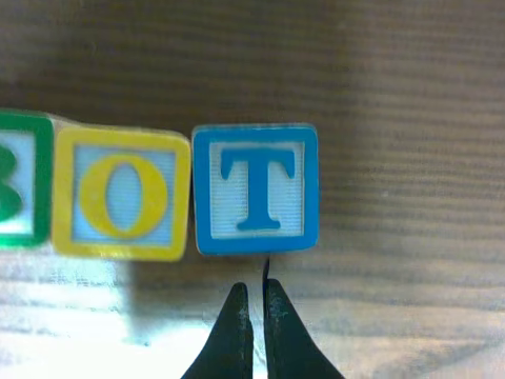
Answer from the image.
Prompt: If I drew a straight line from the block near [256, 159] to the cube near [122, 167], how long would it be? Round it.
Response: 3 centimetres

Prompt: Can you tell whether the block near [256, 159] is broader than 5 centimetres?
Response: no

Prompt: To grasp the cube near [122, 167], what opening width is needed? Round it.
Response: 3 centimetres

Prompt: Find the depth of the cube near [122, 167]. Round it.
Response: 8 centimetres

